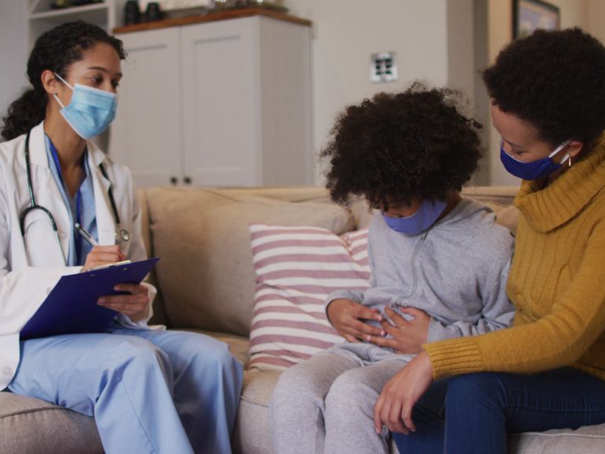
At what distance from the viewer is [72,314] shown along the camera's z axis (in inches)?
68.4

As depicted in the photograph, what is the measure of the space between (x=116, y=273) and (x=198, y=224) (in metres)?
0.74

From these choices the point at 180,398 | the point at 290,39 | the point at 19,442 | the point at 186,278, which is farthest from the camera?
the point at 290,39

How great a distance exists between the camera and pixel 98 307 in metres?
1.79

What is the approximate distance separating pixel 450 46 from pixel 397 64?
0.91ft

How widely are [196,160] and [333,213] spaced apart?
2334mm

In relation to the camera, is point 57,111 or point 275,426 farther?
point 57,111

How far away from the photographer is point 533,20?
5212mm

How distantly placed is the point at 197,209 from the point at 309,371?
0.97m

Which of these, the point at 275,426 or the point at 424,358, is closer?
the point at 424,358

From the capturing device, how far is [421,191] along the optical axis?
5.28ft

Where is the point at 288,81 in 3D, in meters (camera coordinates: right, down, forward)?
(-0.07, -0.77, 4.34)

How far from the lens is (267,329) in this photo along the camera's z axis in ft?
6.79

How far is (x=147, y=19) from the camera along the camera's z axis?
14.8ft

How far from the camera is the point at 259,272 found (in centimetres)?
219

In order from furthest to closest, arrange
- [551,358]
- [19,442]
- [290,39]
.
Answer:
[290,39] → [19,442] → [551,358]

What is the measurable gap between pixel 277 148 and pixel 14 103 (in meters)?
2.30

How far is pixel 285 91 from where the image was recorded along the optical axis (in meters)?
4.33

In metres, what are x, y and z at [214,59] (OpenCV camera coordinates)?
(-0.46, -0.87, 4.24)

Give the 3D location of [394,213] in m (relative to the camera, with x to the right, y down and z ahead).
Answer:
(0.18, -0.03, 1.65)

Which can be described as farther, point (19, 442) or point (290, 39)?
point (290, 39)

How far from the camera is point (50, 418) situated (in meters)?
1.63

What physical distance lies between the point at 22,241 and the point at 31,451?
0.47 metres
